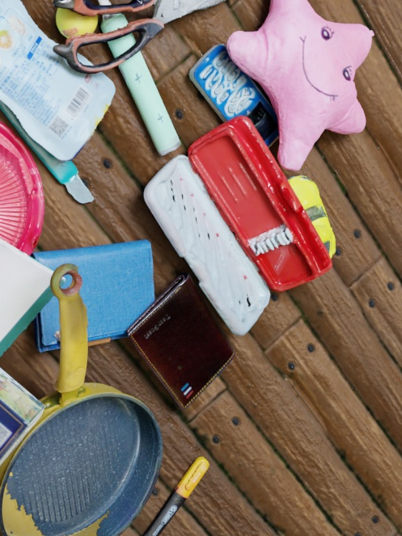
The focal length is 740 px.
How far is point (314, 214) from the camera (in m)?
0.813
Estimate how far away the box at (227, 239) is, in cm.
79.0
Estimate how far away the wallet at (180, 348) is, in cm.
80.3
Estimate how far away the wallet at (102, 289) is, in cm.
77.0
